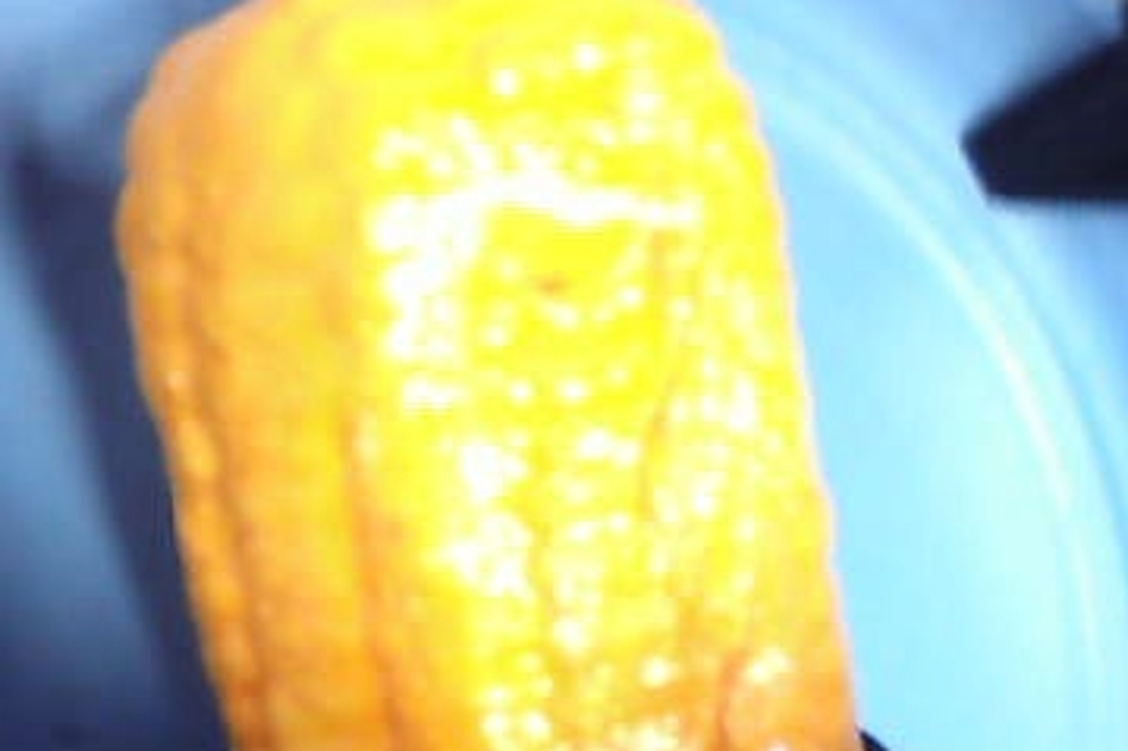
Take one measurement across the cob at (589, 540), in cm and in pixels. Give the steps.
Real size ≈ 4.3 cm
Edges: (196, 600), (823, 505)
Apparent size = sqrt((823 - 196)^2 + (600 - 505)^2) = 634 px
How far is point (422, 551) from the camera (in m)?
0.087
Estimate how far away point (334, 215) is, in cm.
8.5
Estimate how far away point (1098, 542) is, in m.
0.203
